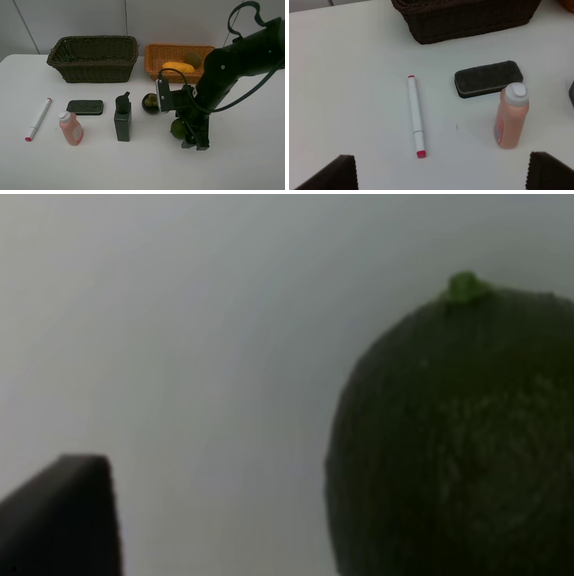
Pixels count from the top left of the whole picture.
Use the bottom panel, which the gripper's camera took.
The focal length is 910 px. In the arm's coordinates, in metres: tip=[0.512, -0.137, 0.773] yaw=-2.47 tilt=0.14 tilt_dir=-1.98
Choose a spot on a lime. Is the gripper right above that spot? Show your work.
Lime: at (530, 456)
Spot straight below the gripper: (443, 499)
Offset right in the image ≈ 0.007 m
Offset up in the image ≈ 0.014 m
Image right, in the arm's axes = (cos(yaw), sin(yaw)) = (cos(-2.47), sin(-2.47)) = (-0.783, -0.622)
Image up, in the arm's axes = (-sin(yaw), cos(yaw)) = (0.622, -0.783)
Move = offset right × image right + offset up × image up = 0.007 × (-0.783, -0.622) + 0.014 × (0.622, -0.783) = (0.003, -0.015) m
New position = tip + move = (0.512, -0.137) + (0.003, -0.015) = (0.515, -0.152) m
Distance to move = √(0.003² + (-0.015)²) = 0.015 m
Lined up (within 0.02 m)? 0.015 < 0.02, so yes
